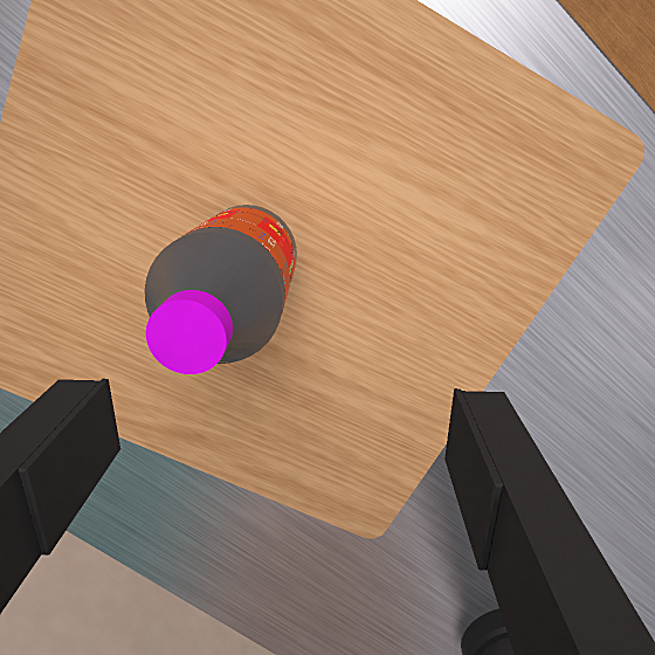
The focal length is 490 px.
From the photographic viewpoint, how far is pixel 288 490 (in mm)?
393

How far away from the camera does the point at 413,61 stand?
286 millimetres

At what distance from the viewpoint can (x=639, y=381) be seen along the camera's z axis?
0.358m

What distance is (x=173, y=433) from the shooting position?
0.375 metres

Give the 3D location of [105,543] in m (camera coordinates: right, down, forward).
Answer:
(-0.186, 0.181, 0.413)

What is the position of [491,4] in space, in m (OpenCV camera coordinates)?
(0.092, -0.182, 0.276)

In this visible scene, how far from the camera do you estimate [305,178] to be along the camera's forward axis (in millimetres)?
309

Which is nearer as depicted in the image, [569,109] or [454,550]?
[569,109]

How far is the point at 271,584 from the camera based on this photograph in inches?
16.83

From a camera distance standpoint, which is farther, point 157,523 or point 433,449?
point 157,523

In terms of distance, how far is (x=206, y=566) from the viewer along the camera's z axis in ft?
1.381

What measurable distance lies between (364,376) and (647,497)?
25.3 centimetres

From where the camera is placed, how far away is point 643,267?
1.077ft

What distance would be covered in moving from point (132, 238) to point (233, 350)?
0.506ft

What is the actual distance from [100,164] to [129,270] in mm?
68

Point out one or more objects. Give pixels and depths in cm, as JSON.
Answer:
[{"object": "bottle", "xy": [219, 290], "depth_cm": 19.8}]

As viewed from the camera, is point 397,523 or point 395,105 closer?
point 395,105

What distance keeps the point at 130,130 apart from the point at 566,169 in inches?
10.63
